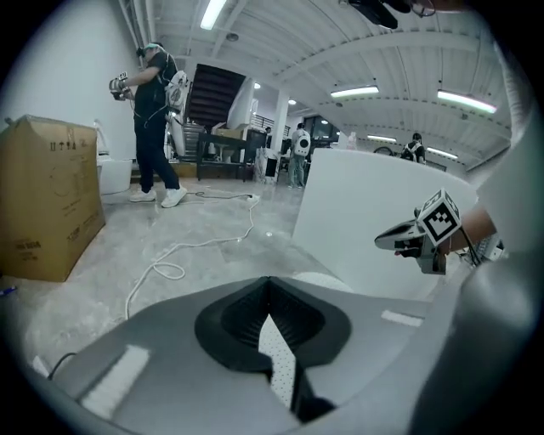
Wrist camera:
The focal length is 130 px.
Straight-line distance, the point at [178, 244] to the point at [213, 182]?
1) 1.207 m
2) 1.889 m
2
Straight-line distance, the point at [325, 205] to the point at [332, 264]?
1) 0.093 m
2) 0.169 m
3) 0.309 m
3
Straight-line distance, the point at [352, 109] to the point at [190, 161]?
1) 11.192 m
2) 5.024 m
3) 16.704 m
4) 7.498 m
2
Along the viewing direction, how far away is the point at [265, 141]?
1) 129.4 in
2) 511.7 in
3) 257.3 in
1
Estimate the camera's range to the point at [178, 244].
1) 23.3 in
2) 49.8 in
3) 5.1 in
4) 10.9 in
1
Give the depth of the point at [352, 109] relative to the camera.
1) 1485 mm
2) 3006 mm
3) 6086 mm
2
